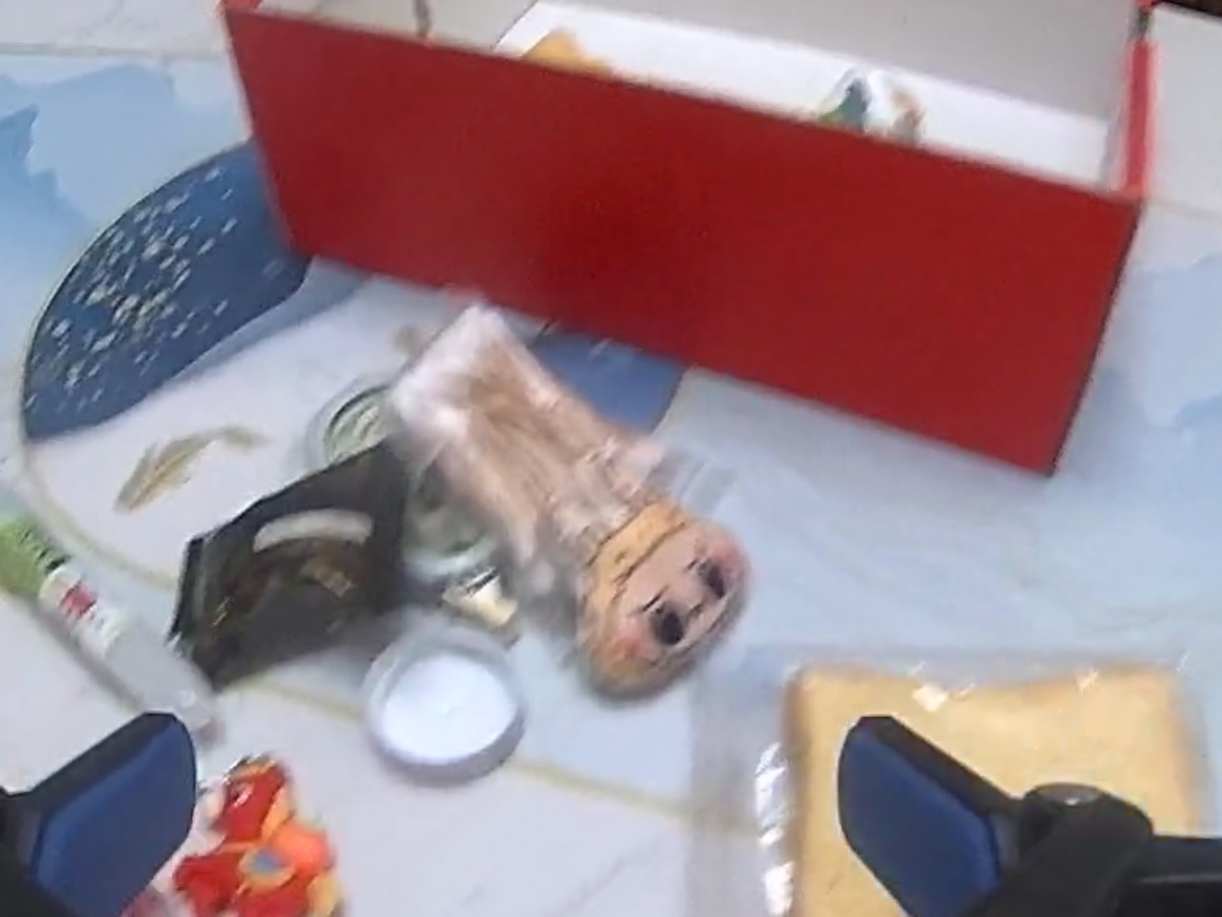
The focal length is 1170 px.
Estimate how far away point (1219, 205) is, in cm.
41.0
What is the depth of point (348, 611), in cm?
30.1
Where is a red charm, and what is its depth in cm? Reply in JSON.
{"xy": [258, 870], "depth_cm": 26.1}
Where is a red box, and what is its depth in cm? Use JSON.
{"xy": [704, 235], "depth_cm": 32.4}
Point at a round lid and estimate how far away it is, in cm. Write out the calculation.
Position in the image: (446, 704)
Edges: (363, 701), (524, 701)
Size in pixels = 524 − 363 = 161 px
Physical size ≈ 4.2 cm
Distance from the camera = focal length × physical size ÷ size in pixels = 1170 × 4.2 ÷ 161 = 30.5 cm
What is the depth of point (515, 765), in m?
0.292
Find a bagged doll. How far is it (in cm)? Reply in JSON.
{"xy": [593, 501], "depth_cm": 30.1}
